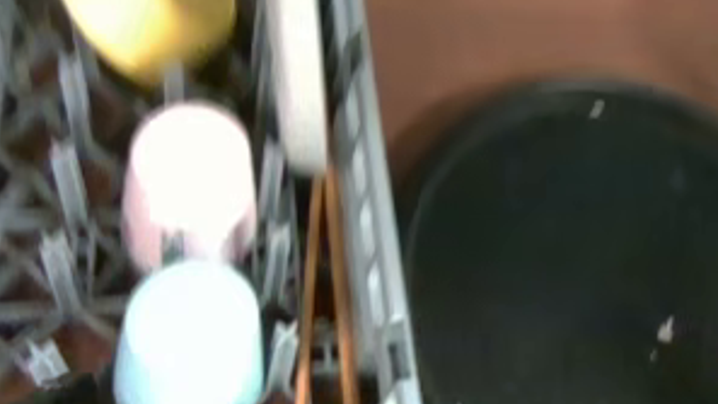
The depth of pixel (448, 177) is fifty-six centimetres.
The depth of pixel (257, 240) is fifty centimetres.
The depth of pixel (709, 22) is seventy centimetres.
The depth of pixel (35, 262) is forty-nine centimetres.
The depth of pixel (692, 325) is fifty-four centimetres.
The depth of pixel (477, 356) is fifty centimetres.
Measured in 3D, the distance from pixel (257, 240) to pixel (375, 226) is ten centimetres.
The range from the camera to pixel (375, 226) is forty-three centimetres.
